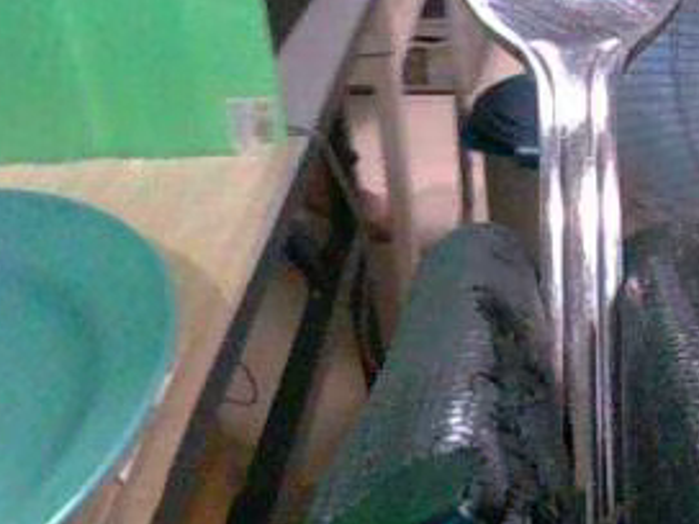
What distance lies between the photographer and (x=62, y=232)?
13.79 inches

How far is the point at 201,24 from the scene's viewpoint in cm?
40.2

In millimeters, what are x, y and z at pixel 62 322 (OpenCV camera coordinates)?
(-82, 17, 318)

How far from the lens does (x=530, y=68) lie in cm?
11.0

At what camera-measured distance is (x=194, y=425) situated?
12.65 inches

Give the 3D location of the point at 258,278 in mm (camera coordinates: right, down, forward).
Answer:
(-32, 6, 388)

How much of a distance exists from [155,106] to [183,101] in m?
0.01

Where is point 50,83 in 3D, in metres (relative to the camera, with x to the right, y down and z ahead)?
(-0.118, -0.072, 0.431)

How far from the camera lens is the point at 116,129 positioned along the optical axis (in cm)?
43.8

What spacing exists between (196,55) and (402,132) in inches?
17.31

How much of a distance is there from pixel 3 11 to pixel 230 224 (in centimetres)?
12.1

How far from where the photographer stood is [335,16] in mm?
605

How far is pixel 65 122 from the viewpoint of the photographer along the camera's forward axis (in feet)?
1.44

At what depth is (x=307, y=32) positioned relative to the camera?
1.914 ft

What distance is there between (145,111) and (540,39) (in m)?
0.34

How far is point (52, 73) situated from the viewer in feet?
1.40

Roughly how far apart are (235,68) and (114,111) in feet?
0.18
